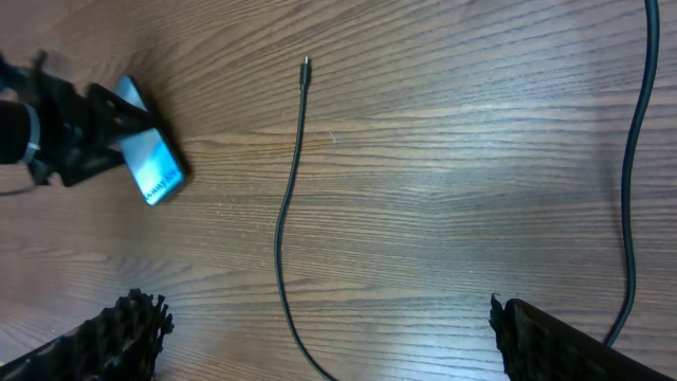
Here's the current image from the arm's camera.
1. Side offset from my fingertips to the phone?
Left: 216 millimeters
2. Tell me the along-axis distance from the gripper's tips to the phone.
313 millimeters
